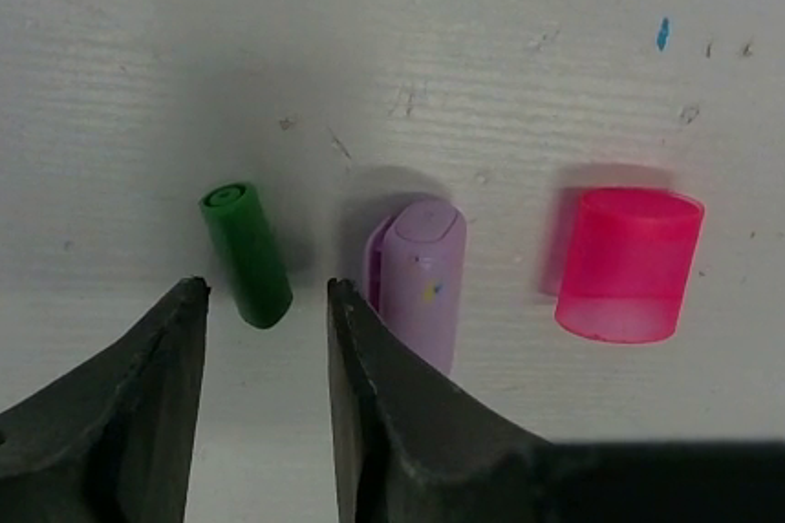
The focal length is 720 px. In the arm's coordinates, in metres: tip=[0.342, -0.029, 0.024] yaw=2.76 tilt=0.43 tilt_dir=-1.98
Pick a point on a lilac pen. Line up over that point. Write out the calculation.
Lilac pen: pixel (416, 256)
Going straight down, the gripper lands at: (276, 270)
Error right in the image ≈ 0.027 m
Error up in the image ≈ 0.010 m
Image right, in the arm's axes = (cos(yaw), sin(yaw)) = (cos(2.76), sin(2.76)) = (-0.928, 0.372)
Image up, in the arm's axes = (-sin(yaw), cos(yaw)) = (-0.372, -0.928)
Move = error right * image right + error up * image up = 0.027 * (-0.928, 0.372) + 0.010 * (-0.372, -0.928) = (-0.029, 0.001) m
Goal = tip + move = (0.342, -0.029) + (-0.029, 0.001) = (0.313, -0.028) m
Distance to move = sqrt((-0.029)^2 + 0.001^2) = 0.029 m
Already lined up (within 0.02 m)? 0.029 >= 0.02, so no
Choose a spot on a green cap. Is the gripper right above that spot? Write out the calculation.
Green cap: pixel (233, 211)
Going straight down, the gripper lands at: (276, 270)
Error right in the image ≈ -0.009 m
Error up in the image ≈ 0.015 m
Image right, in the arm's axes = (cos(yaw), sin(yaw)) = (cos(2.76), sin(2.76)) = (-0.928, 0.372)
Image up, in the arm's axes = (-sin(yaw), cos(yaw)) = (-0.372, -0.928)
Move = error right * image right + error up * image up = -0.009 * (-0.928, 0.372) + 0.015 * (-0.372, -0.928) = (0.003, -0.017) m
Goal = tip + move = (0.342, -0.029) + (0.003, -0.017) = (0.345, -0.046) m
Distance to move = sqrt(0.003^2 + (-0.017)^2) = 0.017 m
Lined up (within 0.02 m)? 0.017 < 0.02, so yes
